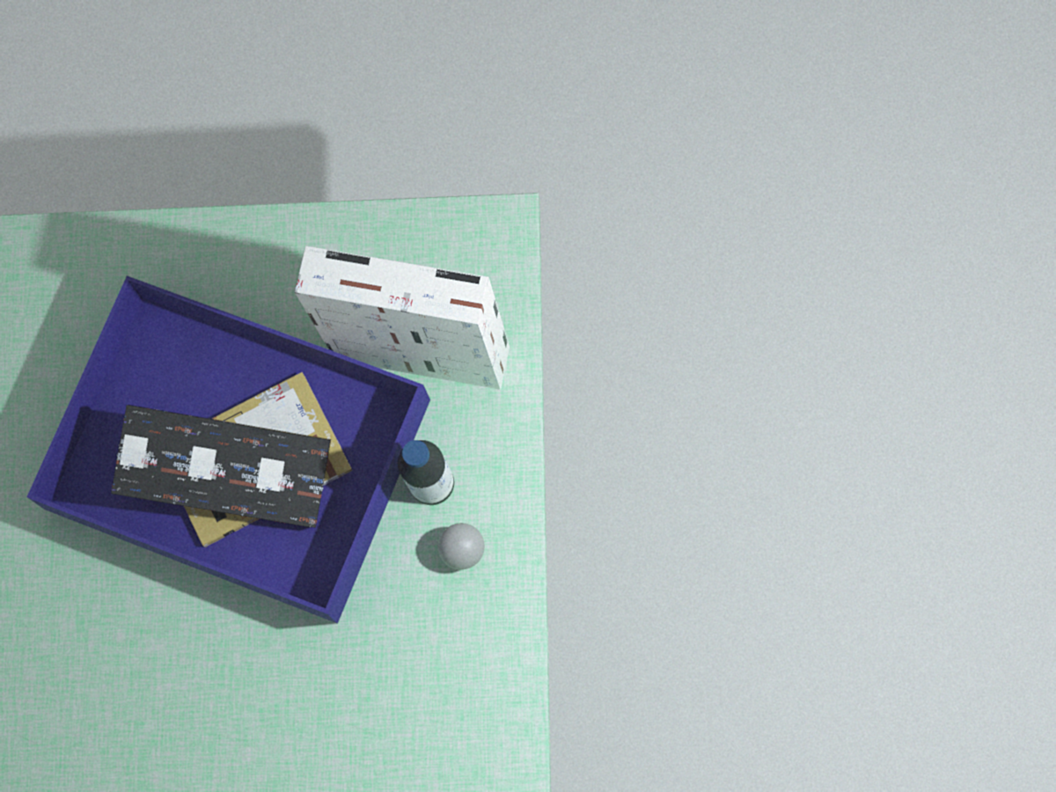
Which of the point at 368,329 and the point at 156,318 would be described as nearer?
the point at 368,329

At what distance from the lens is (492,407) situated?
273.5 centimetres

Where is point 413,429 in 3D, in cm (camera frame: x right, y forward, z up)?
(-14.1, 270.3, -4.0)

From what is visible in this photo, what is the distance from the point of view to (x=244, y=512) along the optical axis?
2.677 meters

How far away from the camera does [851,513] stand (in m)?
3.343

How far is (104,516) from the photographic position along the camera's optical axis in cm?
273.4

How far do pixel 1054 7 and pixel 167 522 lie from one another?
170.1 centimetres

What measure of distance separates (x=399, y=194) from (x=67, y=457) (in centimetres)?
95.3

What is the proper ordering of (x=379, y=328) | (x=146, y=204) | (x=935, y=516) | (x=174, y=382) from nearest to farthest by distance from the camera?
(x=379, y=328) → (x=174, y=382) → (x=935, y=516) → (x=146, y=204)

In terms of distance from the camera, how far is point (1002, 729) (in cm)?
324.6

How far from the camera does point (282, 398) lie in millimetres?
2743

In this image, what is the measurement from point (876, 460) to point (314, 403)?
101.3 cm

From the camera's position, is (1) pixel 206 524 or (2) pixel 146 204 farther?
(2) pixel 146 204

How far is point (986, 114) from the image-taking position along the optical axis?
3.487 metres

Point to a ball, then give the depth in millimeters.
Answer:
(461,546), 2636 millimeters

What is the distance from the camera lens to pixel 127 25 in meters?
3.637

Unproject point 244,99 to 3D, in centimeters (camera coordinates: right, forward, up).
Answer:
(-46.2, 358.8, 48.2)

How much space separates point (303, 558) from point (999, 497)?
1.172 m
